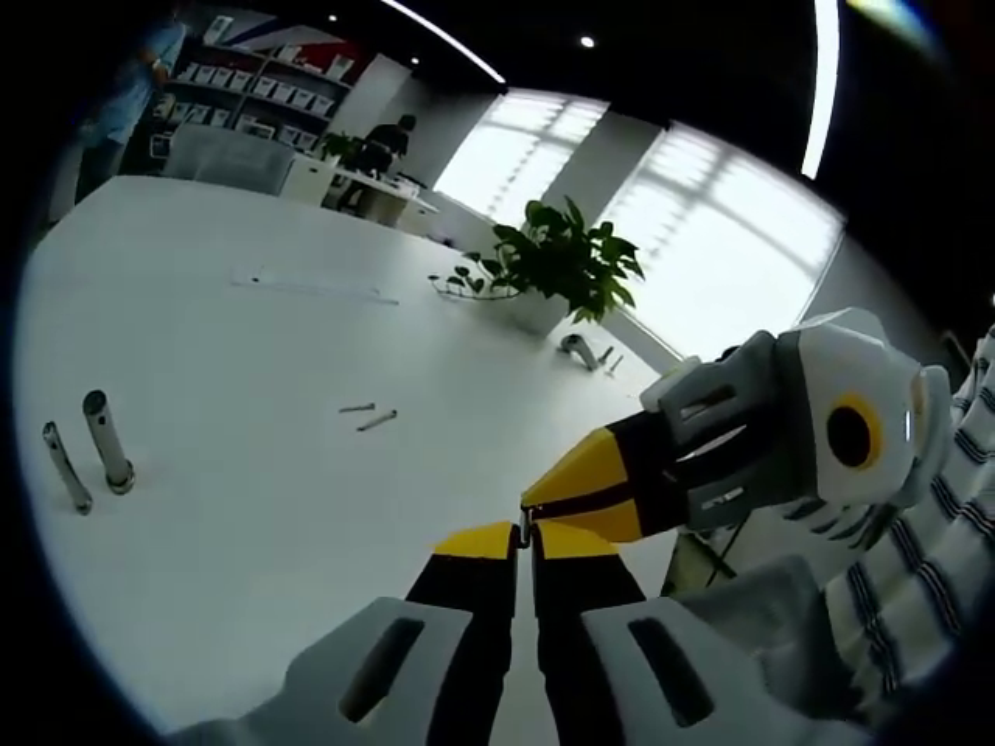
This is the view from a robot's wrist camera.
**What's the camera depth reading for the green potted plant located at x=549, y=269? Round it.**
Its depth is about 75cm.

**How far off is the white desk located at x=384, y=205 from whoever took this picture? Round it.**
Somewhere near 276cm.

